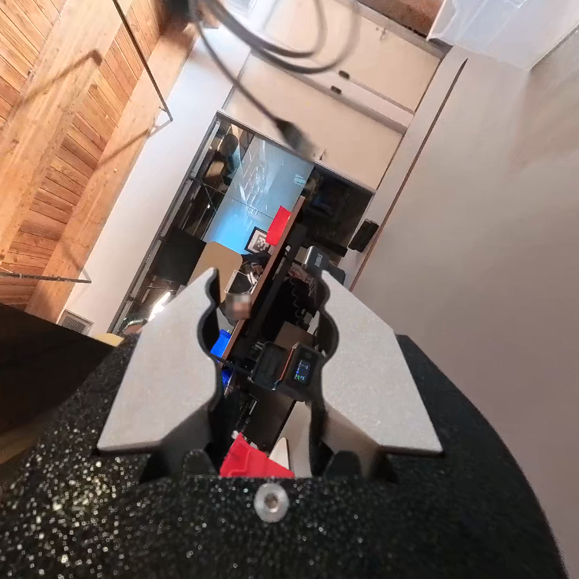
[request] Depth reading at the lit screen at x=302, y=370? Answer in centimeters. Answer in a sentence.
[reply] The estimated depth of the lit screen at x=302, y=370 from the camera is 42.7 centimetres.
[request] So which is further, the spot at x=387, y=370 or the spot at x=161, y=53? Answer in a sentence.
[reply] Between the spot at x=161, y=53 and the spot at x=387, y=370, the one that lies farther from the camera is the spot at x=161, y=53.
[request] Quick one: depth of the spot at x=425, y=314? Answer in centimeters. Answer in a sentence.
[reply] The photo places the spot at x=425, y=314 at a depth of 26.4 centimetres.
[request] Order the spot at x=511, y=97 and the spot at x=276, y=99 by distance to the camera: which is closest? Answer in a sentence.
[reply] Between the spot at x=276, y=99 and the spot at x=511, y=97, the nearer to the camera turns out to be the spot at x=511, y=97.
[request] how far between the lit screen at x=302, y=370 and the spot at x=511, y=97
Answer in centimeters. Answer in a sentence.
[reply] The distance from the lit screen at x=302, y=370 to the spot at x=511, y=97 is 38.9 centimetres.
